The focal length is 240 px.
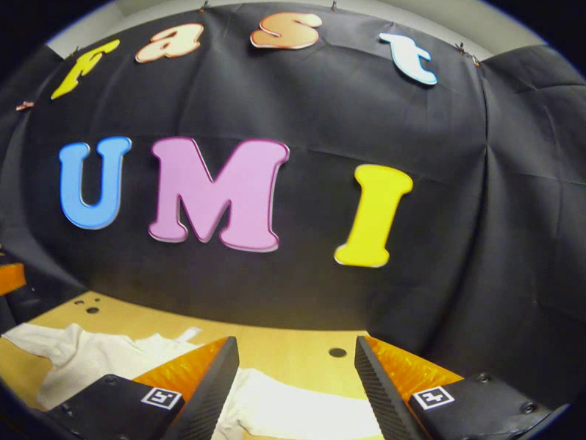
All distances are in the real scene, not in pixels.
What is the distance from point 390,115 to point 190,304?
0.89m

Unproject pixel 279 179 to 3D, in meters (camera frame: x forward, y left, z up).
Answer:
(0.581, 0.033, 0.114)

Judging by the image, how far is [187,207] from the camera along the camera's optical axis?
57.9 centimetres

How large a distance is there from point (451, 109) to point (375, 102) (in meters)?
0.29

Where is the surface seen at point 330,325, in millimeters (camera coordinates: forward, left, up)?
(702, -124, -393)

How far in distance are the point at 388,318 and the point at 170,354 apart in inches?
27.69

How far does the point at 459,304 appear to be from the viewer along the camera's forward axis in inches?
23.60

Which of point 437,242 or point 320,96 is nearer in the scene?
point 320,96

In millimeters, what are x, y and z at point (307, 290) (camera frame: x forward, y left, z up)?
(664, -43, -233)

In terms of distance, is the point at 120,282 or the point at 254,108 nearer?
the point at 254,108

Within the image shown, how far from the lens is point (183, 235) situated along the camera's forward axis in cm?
59.8

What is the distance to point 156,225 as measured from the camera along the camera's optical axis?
0.59 meters

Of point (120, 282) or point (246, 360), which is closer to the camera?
point (246, 360)

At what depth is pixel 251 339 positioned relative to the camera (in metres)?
0.63

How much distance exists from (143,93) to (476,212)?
1135mm

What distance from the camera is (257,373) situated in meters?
0.44

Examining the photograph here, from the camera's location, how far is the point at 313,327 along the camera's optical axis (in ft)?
2.30

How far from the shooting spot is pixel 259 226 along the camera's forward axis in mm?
602

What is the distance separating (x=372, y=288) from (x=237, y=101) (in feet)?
2.37

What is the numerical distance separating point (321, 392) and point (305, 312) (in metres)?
0.31

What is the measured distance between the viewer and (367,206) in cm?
60.7
